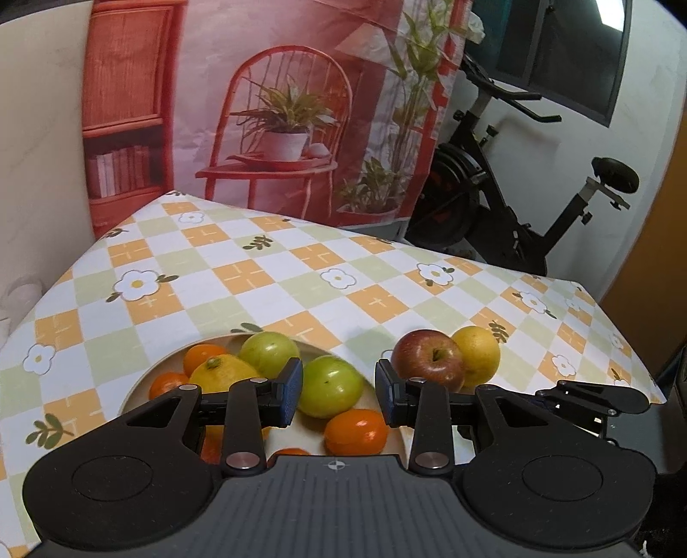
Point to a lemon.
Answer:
(221,372)

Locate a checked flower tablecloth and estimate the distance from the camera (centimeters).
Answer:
(258, 275), 36.4 centimeters

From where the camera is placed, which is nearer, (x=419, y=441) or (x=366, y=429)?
(x=419, y=441)

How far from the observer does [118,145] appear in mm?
518

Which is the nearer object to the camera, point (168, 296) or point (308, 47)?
point (168, 296)

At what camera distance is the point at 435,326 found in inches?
14.01

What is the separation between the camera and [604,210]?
1.014 metres

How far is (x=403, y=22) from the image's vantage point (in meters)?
0.745

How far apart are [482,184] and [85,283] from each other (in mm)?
1367

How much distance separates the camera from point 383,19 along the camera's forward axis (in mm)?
702

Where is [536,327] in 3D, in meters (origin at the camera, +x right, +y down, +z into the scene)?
(0.287, 0.054, 0.395)

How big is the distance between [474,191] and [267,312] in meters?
1.207

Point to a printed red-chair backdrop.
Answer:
(279, 129)

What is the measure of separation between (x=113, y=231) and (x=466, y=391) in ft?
1.615

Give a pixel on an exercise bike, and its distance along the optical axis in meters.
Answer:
(494, 193), 1.176 meters

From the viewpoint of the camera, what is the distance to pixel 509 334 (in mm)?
371

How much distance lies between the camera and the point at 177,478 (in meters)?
0.050

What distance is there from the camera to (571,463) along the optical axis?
48 mm

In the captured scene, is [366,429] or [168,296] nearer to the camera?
[366,429]

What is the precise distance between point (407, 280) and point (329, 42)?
0.706 meters

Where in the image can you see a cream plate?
(134, 383)

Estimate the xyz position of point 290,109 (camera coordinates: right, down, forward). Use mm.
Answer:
(-123, -479, 752)
